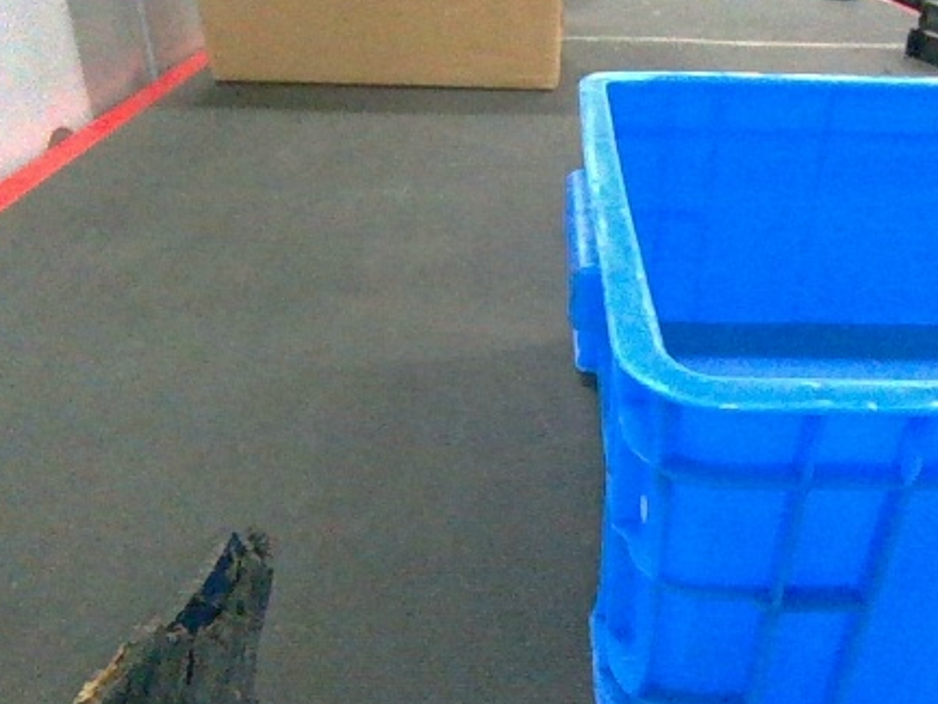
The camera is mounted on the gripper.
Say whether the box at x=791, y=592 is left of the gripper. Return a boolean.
false

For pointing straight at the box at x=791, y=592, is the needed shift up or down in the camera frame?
down

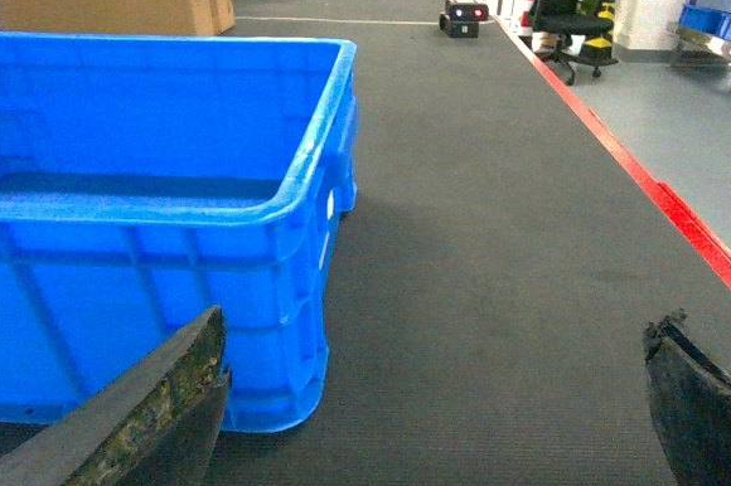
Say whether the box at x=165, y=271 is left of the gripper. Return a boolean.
true

